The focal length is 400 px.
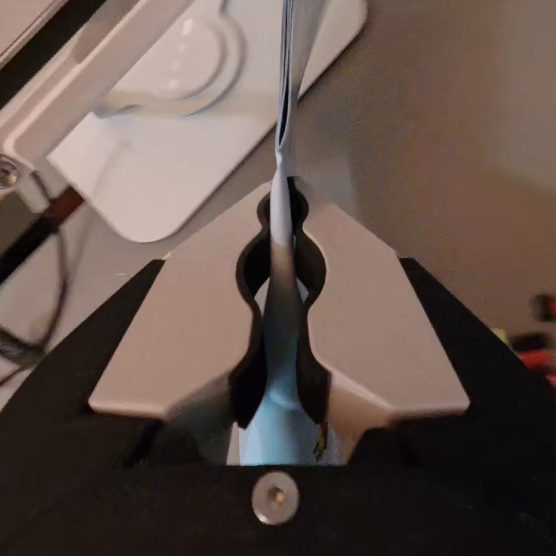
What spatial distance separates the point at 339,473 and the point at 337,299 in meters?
0.037

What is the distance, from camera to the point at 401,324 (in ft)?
0.267

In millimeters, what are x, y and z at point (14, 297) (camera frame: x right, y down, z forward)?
(-177, 10, 274)

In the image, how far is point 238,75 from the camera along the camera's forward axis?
0.257m

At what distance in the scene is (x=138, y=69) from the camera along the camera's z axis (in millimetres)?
263

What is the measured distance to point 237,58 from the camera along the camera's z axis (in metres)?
0.253

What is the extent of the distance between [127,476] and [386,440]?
3.7 cm

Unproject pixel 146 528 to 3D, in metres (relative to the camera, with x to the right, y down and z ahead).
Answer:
(-0.016, 0.029, 0.052)

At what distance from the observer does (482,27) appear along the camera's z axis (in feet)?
0.757

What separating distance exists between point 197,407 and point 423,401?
0.038 meters

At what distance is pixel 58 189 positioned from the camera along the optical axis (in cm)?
27.8

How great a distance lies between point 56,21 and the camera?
0.109 meters

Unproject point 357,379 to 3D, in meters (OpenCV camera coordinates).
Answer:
(0.014, 0.017, 0.072)

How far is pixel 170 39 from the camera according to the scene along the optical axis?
260 millimetres

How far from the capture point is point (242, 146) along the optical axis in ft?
0.821
